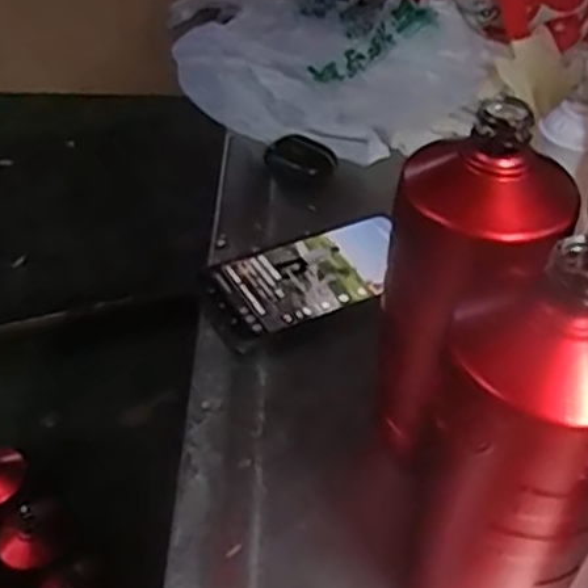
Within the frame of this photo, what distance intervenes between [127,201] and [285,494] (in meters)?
1.392

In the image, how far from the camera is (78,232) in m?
1.724

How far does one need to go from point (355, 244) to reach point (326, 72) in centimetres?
25.9

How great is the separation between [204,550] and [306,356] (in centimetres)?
14.9

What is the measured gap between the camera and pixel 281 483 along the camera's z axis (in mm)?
468

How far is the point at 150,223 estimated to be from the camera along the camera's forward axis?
5.792 feet

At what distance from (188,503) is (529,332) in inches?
9.25

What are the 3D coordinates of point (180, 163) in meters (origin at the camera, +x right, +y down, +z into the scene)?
(-0.259, -0.299, 1.866)

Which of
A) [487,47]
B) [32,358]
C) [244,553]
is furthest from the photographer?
[32,358]

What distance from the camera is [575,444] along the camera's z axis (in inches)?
11.09

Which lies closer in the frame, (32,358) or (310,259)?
(310,259)

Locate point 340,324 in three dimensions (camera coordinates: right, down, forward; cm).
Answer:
(3.1, 2.1, 54.8)

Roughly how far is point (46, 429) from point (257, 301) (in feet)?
3.387

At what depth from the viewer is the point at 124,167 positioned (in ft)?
6.147

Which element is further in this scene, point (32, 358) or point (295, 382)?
point (32, 358)

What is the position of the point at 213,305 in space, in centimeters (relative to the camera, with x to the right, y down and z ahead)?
(-5.5, 0.7, 56.0)

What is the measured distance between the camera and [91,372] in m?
1.493

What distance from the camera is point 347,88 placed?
77.4 centimetres

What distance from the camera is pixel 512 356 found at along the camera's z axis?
0.293 meters

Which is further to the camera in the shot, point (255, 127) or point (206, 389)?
point (255, 127)

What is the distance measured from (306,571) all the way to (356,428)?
0.095 metres

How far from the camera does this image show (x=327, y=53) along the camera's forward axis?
818 millimetres

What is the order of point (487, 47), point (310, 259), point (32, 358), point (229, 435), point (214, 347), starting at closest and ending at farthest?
point (229, 435) → point (214, 347) → point (310, 259) → point (487, 47) → point (32, 358)
